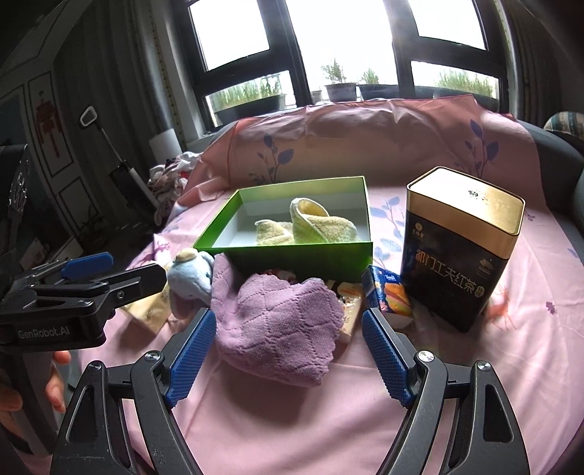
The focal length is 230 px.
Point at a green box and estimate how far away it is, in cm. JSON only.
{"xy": [230, 233], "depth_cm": 44.5}
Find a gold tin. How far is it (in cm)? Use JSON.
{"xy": [463, 223], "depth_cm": 15.3}
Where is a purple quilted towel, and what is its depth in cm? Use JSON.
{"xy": [276, 329], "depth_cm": 19.7}
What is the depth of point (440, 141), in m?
0.429
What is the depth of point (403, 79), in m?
0.792
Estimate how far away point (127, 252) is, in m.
1.430
